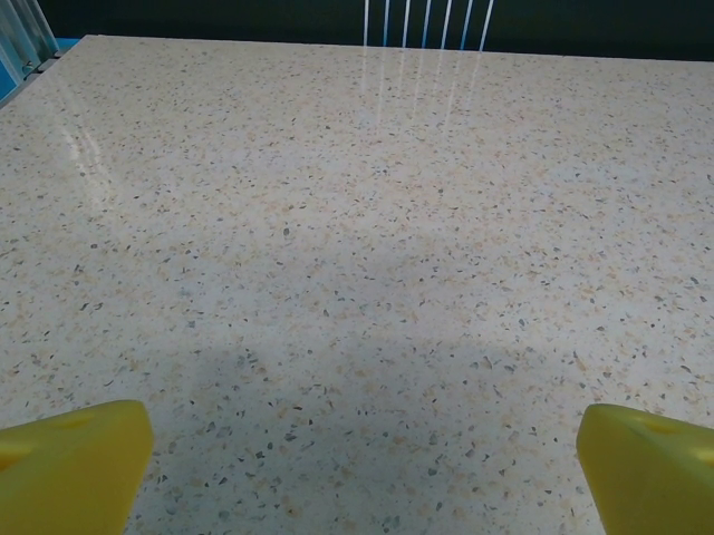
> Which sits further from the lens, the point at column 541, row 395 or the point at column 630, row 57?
The point at column 630, row 57.
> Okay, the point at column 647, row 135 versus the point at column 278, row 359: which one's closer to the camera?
The point at column 278, row 359.
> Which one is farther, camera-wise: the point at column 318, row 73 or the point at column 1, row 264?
The point at column 318, row 73.
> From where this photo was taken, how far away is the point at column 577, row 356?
About 0.189 meters.
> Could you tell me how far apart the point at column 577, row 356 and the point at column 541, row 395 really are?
About 0.028 meters.
